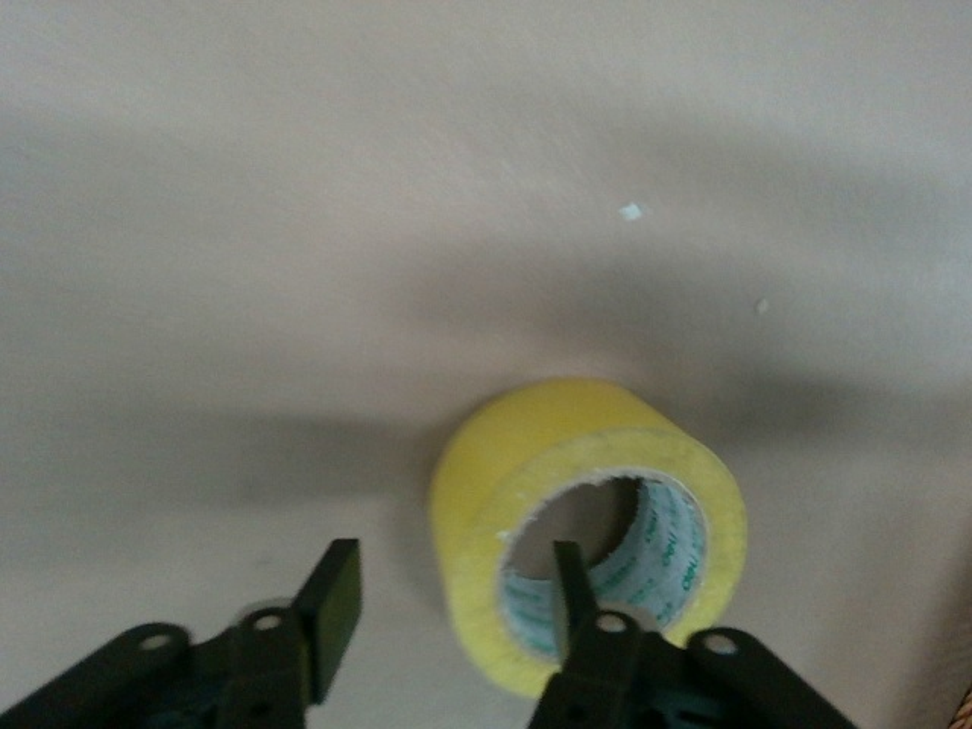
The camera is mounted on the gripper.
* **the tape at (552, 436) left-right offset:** right: 3 centimetres
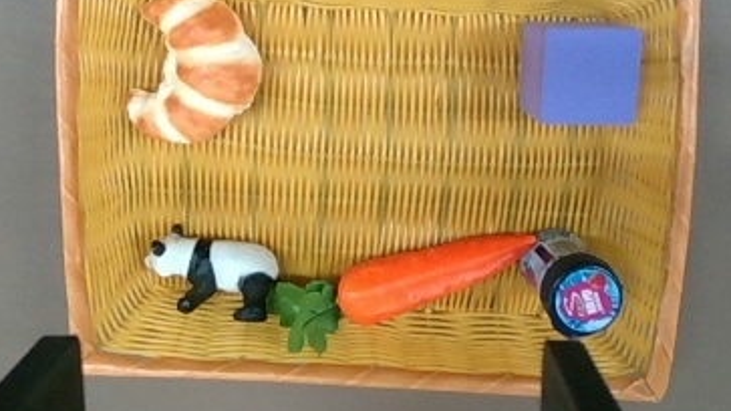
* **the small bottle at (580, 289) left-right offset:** right: 14 centimetres
